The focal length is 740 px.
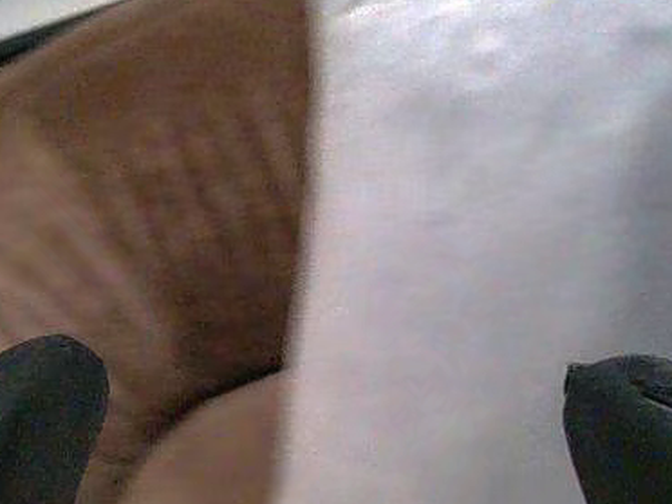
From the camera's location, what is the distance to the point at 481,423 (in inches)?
14.92

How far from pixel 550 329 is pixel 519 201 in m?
0.064

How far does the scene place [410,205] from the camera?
15.33 inches

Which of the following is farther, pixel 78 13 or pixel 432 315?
pixel 78 13

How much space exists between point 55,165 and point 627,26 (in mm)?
475

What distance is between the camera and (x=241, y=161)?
2.237 ft

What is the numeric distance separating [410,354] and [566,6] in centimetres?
18.7

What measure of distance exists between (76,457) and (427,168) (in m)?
0.318

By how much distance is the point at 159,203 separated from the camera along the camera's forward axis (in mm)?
671

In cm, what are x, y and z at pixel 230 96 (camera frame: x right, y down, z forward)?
(-9.6, -14.0, 67.8)

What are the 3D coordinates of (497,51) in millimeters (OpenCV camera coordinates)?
(79, -97, 381)

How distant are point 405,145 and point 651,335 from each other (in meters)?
0.151

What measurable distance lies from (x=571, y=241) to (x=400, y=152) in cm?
9.7

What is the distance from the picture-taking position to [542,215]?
36.3cm

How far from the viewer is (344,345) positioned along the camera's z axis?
41.1 centimetres

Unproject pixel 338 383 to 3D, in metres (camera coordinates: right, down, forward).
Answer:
(0.002, 0.075, 0.414)

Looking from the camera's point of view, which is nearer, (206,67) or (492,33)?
(492,33)

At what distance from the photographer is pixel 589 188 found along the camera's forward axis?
357 millimetres

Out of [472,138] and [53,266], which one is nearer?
[472,138]

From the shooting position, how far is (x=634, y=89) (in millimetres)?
355

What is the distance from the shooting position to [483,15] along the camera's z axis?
392mm
